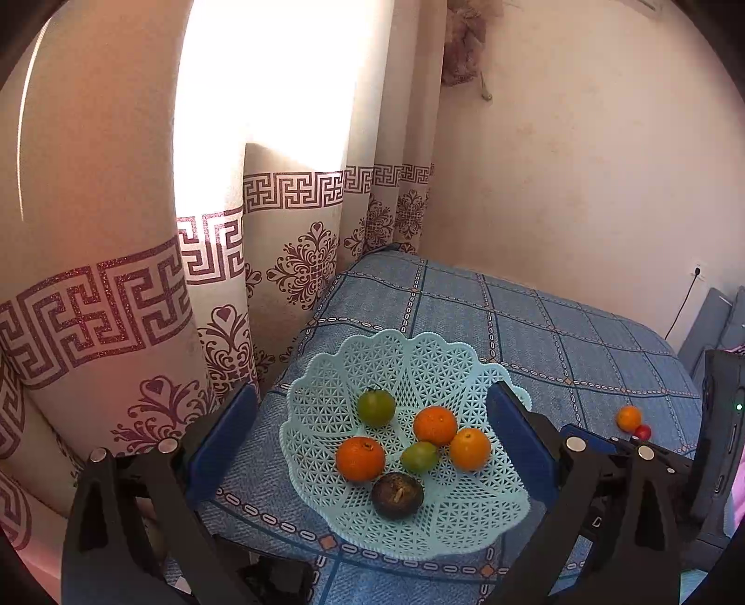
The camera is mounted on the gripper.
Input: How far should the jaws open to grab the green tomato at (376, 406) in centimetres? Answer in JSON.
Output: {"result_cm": 3.4}
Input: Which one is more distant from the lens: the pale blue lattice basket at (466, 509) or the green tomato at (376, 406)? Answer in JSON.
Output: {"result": "green tomato"}
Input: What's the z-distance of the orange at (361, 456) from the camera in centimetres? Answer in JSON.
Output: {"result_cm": 19.3}
